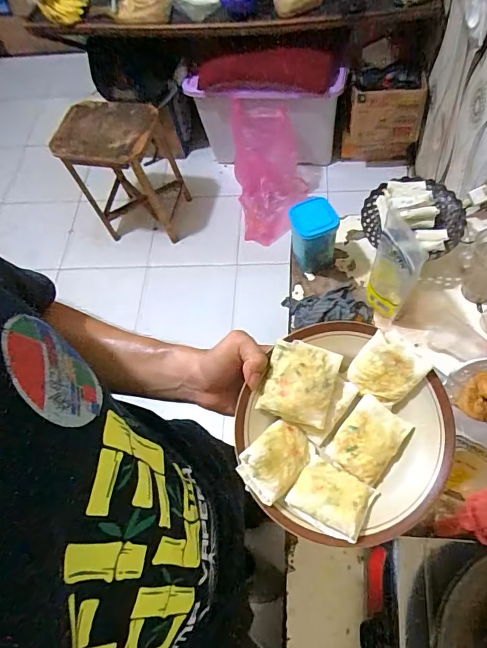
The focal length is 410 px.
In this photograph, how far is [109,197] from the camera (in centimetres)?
196.4

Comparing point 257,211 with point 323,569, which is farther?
point 257,211

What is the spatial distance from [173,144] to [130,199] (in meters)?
0.354

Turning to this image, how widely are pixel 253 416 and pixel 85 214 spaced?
6.093 ft

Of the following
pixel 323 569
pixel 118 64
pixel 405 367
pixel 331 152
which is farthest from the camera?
pixel 331 152

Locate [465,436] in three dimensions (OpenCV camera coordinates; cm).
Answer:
(35.1, 17.7, 59.9)

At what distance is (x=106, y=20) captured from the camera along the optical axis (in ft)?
5.210

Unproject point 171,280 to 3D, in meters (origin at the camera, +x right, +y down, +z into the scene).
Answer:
(-0.305, -0.188, 1.889)

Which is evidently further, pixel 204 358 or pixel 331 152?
pixel 331 152

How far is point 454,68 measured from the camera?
121.6cm

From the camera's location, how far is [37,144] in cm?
226.3

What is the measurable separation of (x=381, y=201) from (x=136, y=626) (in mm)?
914

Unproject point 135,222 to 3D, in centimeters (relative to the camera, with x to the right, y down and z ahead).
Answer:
(-46.2, -44.2, 191.2)

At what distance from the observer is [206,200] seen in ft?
6.513

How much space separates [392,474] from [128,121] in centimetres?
153.2

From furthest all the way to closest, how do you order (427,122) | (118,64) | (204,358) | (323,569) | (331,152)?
(331,152) > (118,64) > (427,122) > (323,569) > (204,358)

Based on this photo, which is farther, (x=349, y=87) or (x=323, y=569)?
(x=349, y=87)

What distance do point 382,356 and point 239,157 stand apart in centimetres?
142.2

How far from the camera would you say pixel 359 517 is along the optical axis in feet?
1.177

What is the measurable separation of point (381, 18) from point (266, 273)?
1.009 meters

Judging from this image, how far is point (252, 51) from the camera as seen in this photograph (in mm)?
1528

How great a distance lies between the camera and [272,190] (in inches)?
68.46

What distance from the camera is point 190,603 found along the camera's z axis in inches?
13.92
